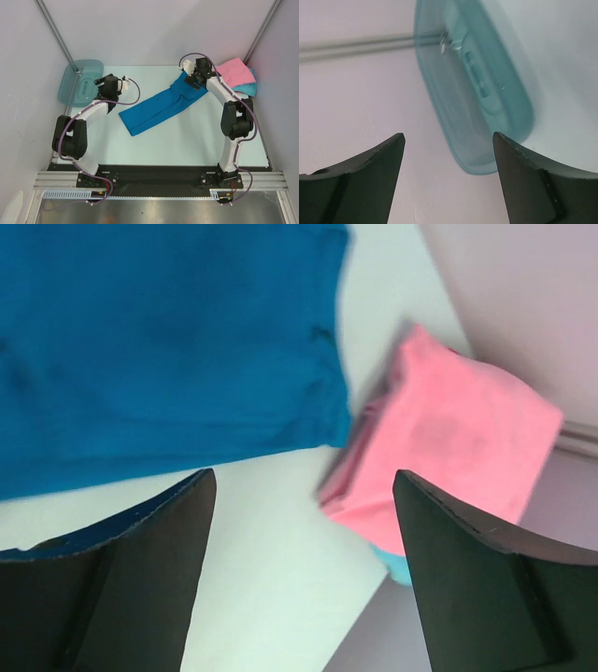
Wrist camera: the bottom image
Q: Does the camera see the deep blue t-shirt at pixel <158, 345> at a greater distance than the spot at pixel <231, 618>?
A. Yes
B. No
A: B
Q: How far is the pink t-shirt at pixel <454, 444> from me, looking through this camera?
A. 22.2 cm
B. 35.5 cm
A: B
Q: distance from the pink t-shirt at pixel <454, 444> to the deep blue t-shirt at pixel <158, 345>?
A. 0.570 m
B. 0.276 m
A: B
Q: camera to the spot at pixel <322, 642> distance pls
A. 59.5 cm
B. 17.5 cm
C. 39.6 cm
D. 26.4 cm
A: C
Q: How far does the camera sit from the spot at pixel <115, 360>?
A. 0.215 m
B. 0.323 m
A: A
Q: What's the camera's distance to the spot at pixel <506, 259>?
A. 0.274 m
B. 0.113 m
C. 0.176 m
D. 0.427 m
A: A
